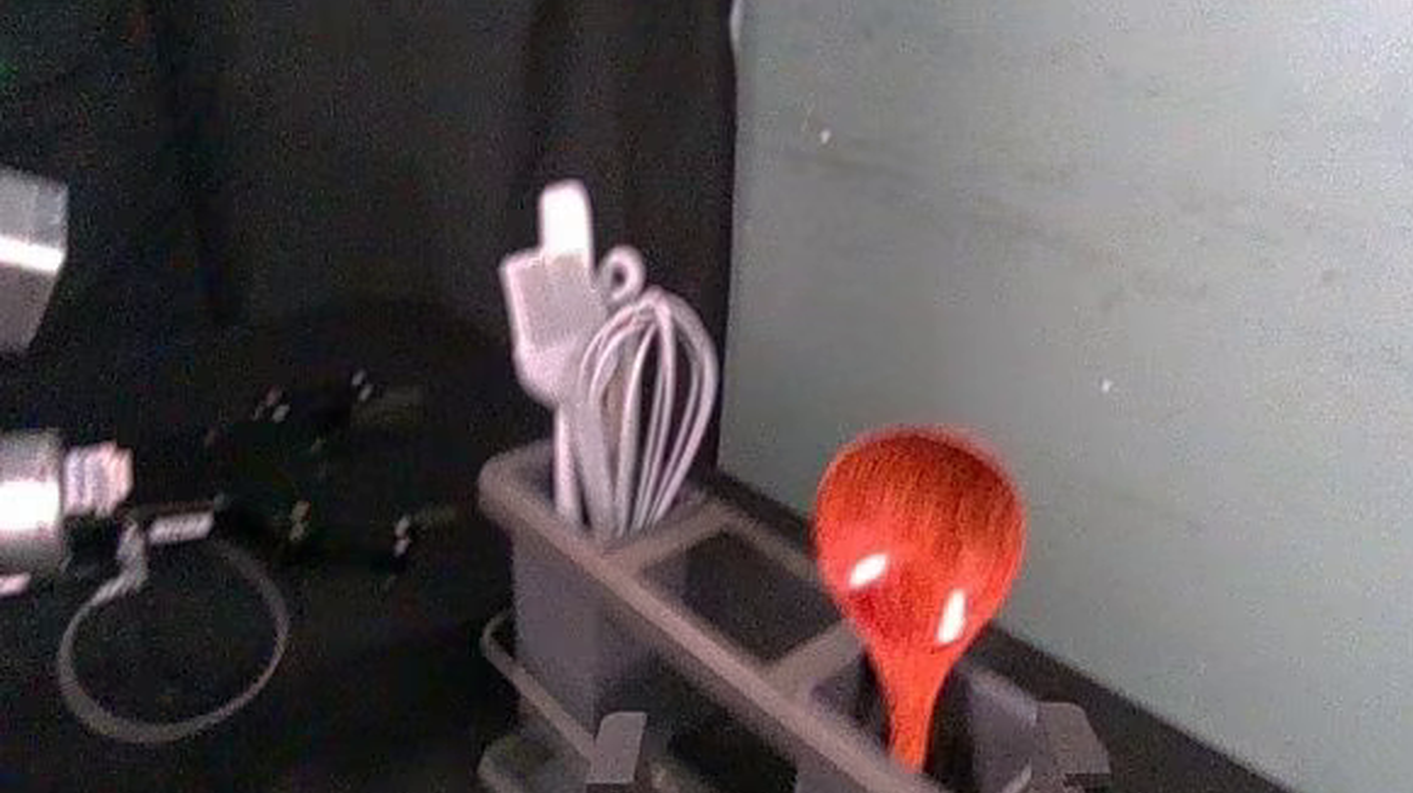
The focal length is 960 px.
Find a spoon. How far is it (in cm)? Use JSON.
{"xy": [920, 524], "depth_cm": 28.3}
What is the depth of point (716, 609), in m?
0.337
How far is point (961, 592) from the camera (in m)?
0.278
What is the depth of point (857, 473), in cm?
28.2
